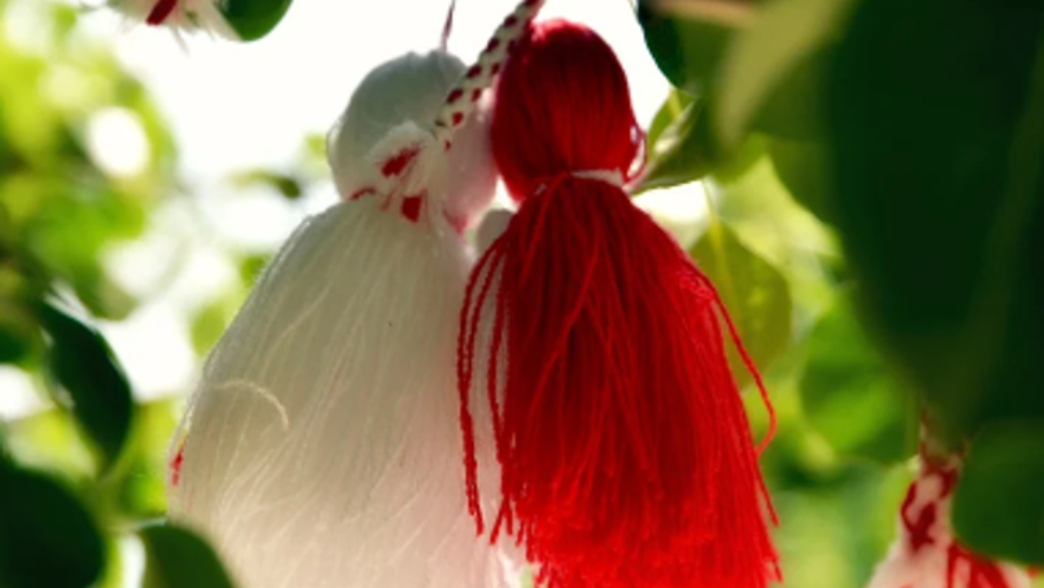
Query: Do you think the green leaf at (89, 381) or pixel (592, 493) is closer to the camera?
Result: The green leaf at (89, 381), it seems.
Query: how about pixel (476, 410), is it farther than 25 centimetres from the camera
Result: Yes.
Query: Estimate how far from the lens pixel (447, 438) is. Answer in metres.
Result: 0.39 metres, roughly.
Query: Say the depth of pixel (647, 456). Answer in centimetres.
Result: It's 37 centimetres away.
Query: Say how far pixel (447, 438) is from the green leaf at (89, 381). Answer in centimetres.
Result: My estimate is 9 centimetres.
